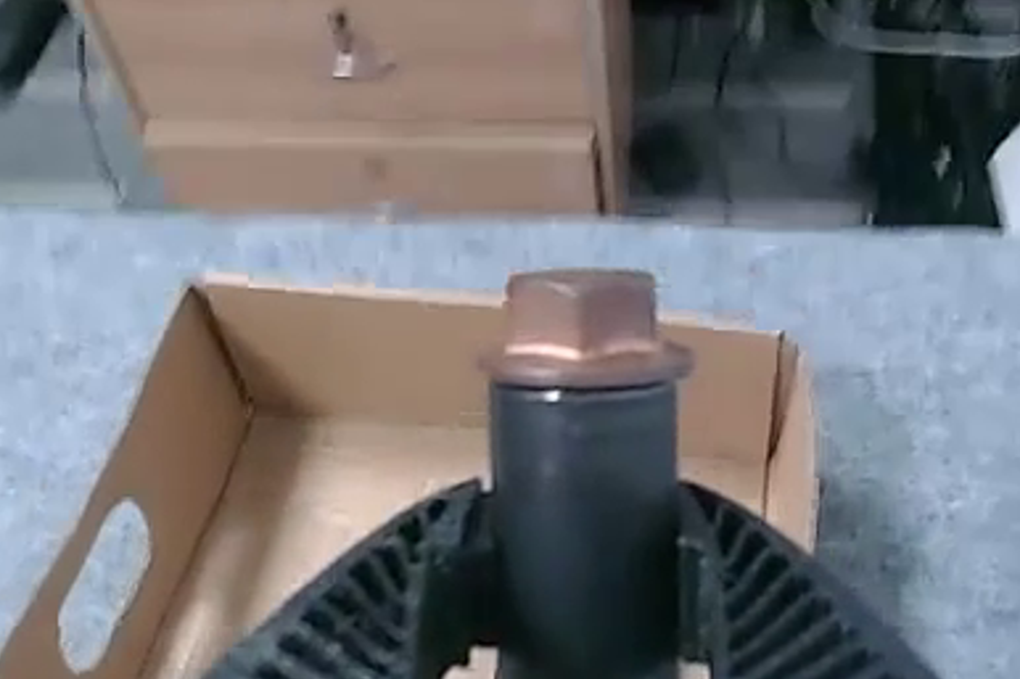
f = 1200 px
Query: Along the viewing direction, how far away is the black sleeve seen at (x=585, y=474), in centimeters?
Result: Around 11.8 centimeters.
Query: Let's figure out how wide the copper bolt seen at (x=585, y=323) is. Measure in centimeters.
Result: Around 1.6 centimeters.
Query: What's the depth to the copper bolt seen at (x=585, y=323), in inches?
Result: Around 4.6 inches.
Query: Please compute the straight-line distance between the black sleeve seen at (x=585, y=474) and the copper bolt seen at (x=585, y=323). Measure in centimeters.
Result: Around 1.5 centimeters.
